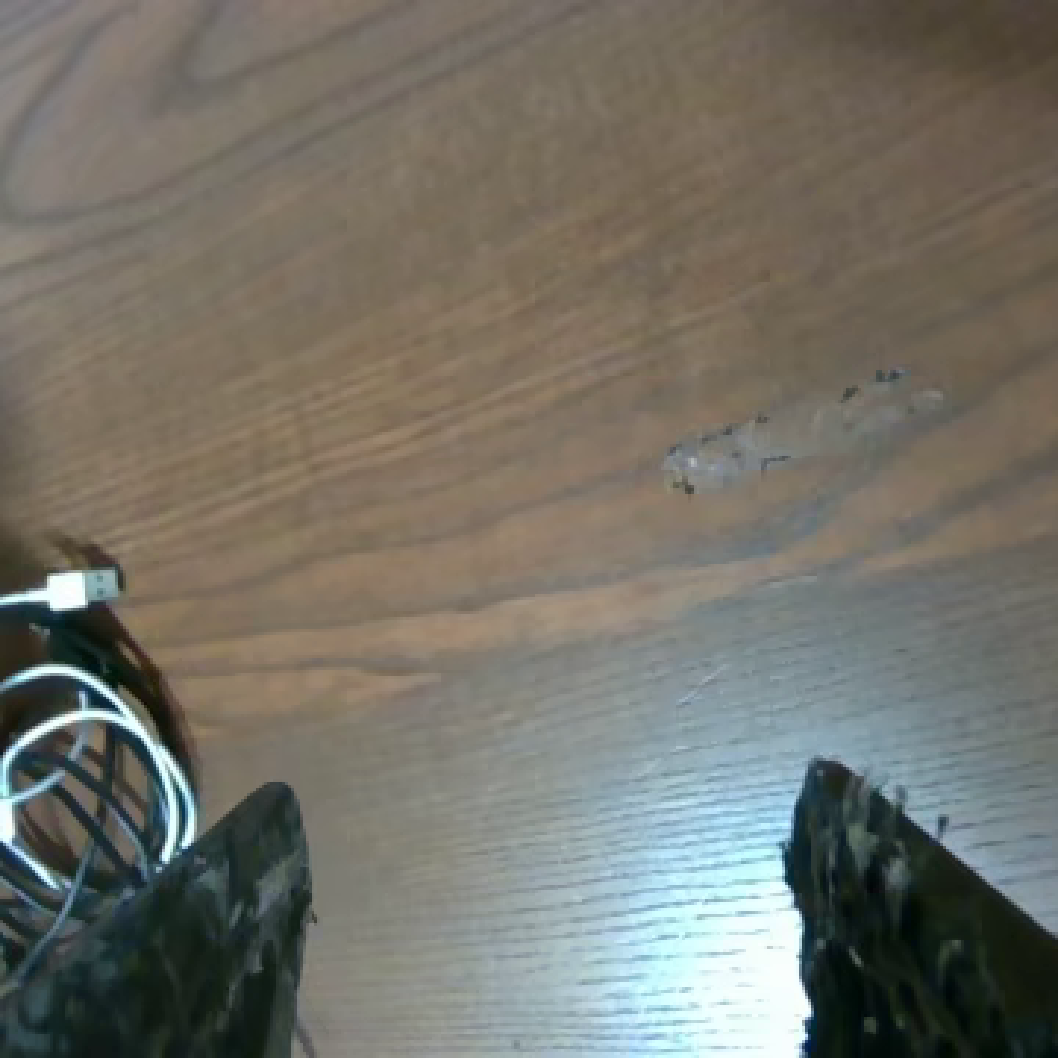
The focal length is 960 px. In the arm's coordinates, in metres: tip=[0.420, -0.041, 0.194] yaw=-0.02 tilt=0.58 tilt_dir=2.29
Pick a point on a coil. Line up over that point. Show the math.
Coil: pixel (36, 721)
Spot straight below the gripper: (808, 639)
Gap right in the picture ≈ -0.324 m
Gap up in the picture ≈ -0.054 m
Picture right, in the arm's axes = (cos(yaw), sin(yaw)) = (cos(-0.02), sin(-0.02)) = (1.000, -0.020)
Picture up, in the arm's axes = (-sin(yaw), cos(yaw)) = (0.020, 1.000)
Move = gap right × picture right + gap up × picture up = -0.324 × (1.000, -0.020) + (-0.054) × (0.020, 1.000) = (-0.325, -0.048) m
Target = tip + move = (0.420, -0.041) + (-0.325, -0.048) = (0.095, -0.089) m
Distance to move = √((-0.325)² + (-0.048)²) = 0.329 m
Lined up to begin with (within 0.02 m)? 0.329 ≥ 0.02, so no
